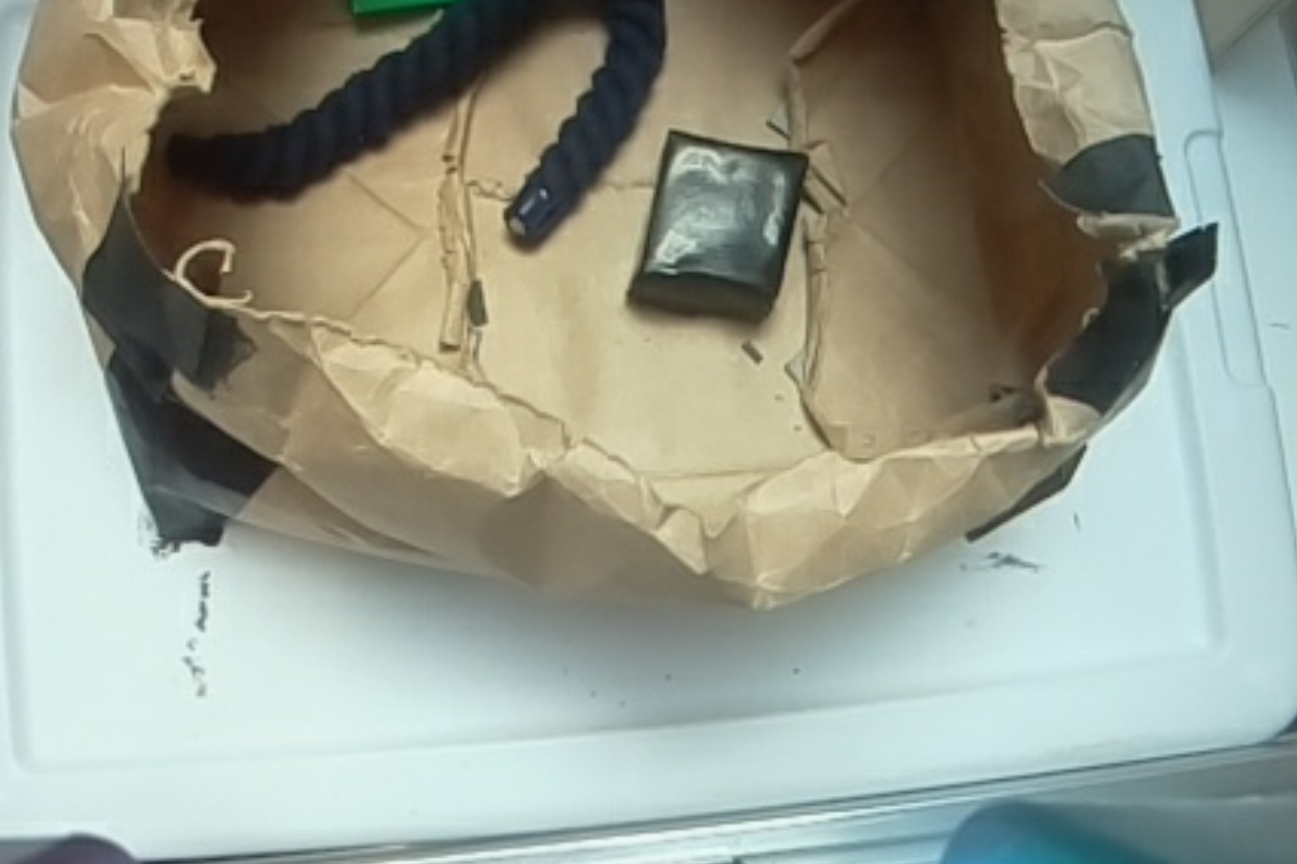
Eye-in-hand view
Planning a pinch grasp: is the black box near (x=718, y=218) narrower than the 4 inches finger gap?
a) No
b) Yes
b) Yes
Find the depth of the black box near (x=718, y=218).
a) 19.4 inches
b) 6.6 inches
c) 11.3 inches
c) 11.3 inches
